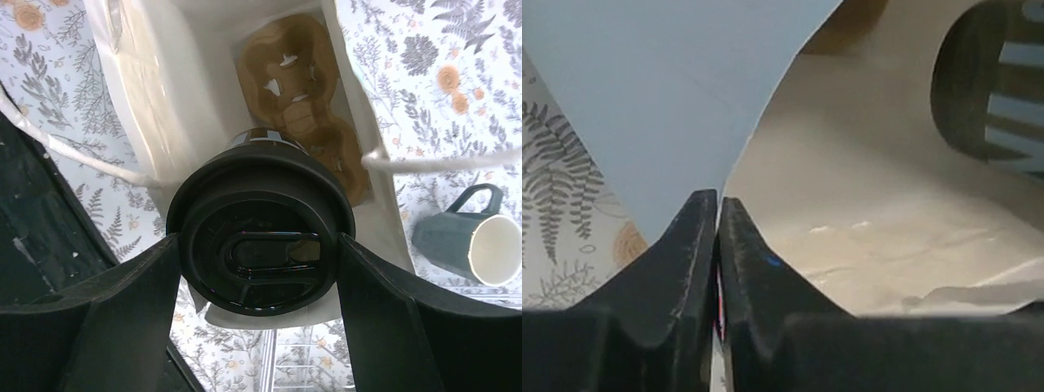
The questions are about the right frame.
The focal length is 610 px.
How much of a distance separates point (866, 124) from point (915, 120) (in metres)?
0.02

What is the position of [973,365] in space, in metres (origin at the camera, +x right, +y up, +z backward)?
(0.010, -0.009, -0.034)

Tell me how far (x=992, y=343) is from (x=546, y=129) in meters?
0.34

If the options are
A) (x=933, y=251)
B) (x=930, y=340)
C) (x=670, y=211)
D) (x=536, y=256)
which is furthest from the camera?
(x=536, y=256)

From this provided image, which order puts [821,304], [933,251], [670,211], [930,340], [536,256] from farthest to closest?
[536,256]
[933,251]
[670,211]
[821,304]
[930,340]

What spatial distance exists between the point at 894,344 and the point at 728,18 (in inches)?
4.67

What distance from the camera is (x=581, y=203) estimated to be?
350mm

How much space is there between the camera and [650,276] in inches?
3.58

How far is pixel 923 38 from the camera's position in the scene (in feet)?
0.89

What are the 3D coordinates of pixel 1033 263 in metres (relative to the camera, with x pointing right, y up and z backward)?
(0.091, -0.024, -0.234)

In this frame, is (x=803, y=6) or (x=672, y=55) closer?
(x=803, y=6)

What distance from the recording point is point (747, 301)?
8.3 cm

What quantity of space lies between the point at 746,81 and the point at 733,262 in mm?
54

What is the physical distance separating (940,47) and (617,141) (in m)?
0.14

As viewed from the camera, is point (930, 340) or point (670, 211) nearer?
point (930, 340)

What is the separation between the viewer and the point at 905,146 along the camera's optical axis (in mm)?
278

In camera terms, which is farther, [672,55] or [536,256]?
[536,256]

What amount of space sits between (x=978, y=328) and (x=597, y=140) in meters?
0.20

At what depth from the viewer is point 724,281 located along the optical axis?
91 millimetres

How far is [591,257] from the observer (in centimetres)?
35.4

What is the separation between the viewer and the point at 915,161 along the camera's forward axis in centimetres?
27.2

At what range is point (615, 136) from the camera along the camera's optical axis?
20.3 cm

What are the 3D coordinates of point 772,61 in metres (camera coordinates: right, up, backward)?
(-0.002, 0.029, -0.129)
